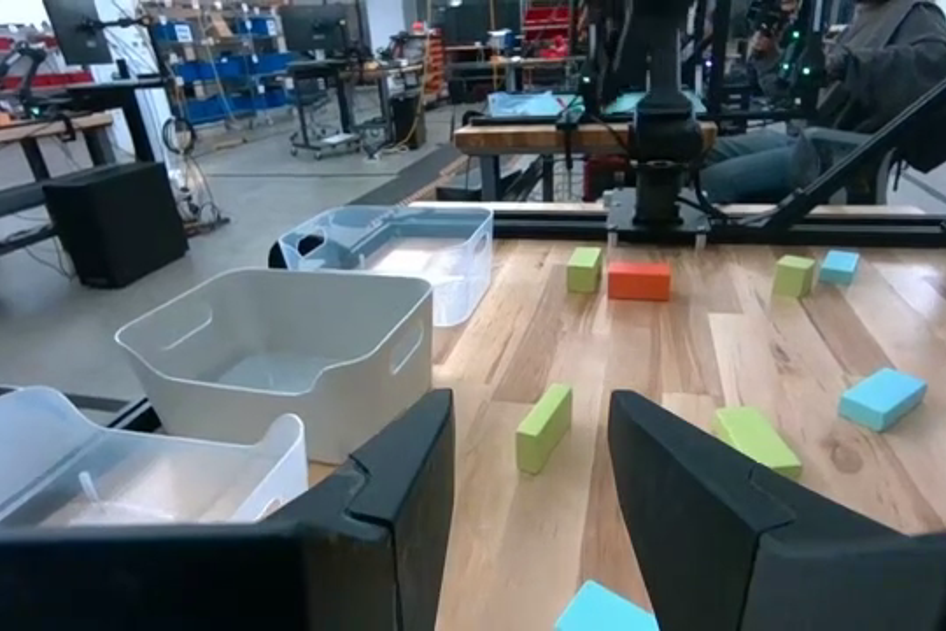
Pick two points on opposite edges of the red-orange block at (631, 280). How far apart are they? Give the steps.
Real size ≈ 5.9 cm
Opposite edges: (608, 280), (669, 282)
Size in the image = √((669 - 608)² + (282 - 280)²) = 61 px
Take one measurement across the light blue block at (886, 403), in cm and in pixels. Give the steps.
Real size ≈ 3.2 cm
Opposite edges: (867, 379), (899, 418)
Size in the image = √((899 - 867)² + (418 - 379)²) = 50 px
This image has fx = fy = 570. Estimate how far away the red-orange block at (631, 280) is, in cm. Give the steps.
Distance = focal length · real size / size in the image = 570 · 5.9 / 61 = 55.1 cm
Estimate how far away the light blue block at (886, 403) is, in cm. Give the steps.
Distance = focal length · real size / size in the image = 570 · 3.2 / 50 = 36.5 cm
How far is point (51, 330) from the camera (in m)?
2.576
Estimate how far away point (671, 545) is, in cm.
7.8
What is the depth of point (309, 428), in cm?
35.0
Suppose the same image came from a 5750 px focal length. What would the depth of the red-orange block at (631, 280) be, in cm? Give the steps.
Distance = focal length · real size / size in the image = 5750 · 5.9 / 61 = 556.1 cm
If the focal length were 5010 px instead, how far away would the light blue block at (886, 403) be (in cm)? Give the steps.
Distance = focal length · real size / size in the image = 5010 · 3.2 / 50 = 320.6 cm
